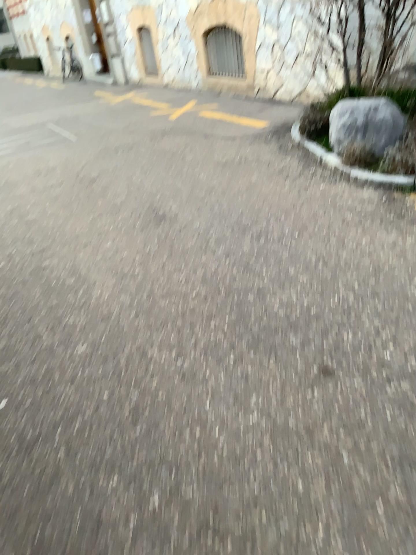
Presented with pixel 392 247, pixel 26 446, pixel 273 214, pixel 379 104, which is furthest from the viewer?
pixel 379 104

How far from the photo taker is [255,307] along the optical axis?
89.1 inches

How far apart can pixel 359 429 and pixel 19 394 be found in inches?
55.7

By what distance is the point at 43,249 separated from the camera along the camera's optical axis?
337 cm

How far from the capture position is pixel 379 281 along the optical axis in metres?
2.25

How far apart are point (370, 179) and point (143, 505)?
106 inches

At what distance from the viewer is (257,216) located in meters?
3.17

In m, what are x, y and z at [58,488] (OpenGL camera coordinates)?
(-0.50, -0.74, -1.57)

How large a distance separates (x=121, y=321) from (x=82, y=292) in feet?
1.47

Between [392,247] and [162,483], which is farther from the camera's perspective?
[392,247]

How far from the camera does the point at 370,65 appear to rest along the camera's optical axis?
4.17 metres

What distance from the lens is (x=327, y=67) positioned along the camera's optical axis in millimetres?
4199

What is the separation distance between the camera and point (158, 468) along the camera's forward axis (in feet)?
5.12

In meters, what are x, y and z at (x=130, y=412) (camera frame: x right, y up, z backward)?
(-0.30, -0.55, -1.81)

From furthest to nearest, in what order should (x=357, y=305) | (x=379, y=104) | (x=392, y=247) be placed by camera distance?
1. (x=379, y=104)
2. (x=392, y=247)
3. (x=357, y=305)

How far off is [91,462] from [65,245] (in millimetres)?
2021

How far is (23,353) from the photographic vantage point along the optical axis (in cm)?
230

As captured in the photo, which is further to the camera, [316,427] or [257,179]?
[257,179]

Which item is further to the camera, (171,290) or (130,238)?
(130,238)

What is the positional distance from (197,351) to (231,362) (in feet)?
0.61

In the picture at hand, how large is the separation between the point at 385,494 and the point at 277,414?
0.44m

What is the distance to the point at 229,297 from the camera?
2.39m

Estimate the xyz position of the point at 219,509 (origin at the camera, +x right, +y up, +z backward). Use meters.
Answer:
(0.04, -0.72, -1.39)
